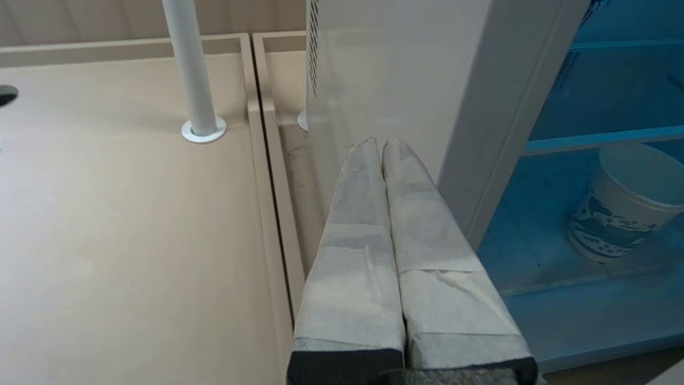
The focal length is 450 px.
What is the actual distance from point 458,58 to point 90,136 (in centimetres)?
59.5

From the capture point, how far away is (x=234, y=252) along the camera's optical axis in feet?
1.581

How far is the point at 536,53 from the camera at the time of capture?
0.142m

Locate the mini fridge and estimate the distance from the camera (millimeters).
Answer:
[424, 46], 167 millimeters

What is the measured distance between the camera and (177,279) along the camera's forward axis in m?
0.458

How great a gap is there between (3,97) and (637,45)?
30.99 inches

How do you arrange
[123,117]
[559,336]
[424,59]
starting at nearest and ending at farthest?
[424,59], [559,336], [123,117]

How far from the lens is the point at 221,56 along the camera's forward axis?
725 mm

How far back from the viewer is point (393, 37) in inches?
7.75

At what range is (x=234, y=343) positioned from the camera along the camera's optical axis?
1.356 feet

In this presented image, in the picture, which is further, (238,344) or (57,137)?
(57,137)

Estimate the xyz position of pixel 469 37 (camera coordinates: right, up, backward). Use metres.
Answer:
(0.040, 0.048, -0.138)

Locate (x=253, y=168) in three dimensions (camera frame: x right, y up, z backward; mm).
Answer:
(-112, 31, -570)

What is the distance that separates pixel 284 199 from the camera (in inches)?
20.25

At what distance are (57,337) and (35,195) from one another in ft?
0.657

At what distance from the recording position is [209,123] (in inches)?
23.26

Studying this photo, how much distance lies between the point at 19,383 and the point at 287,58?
0.544 metres

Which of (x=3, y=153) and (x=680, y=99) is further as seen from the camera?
(x=3, y=153)
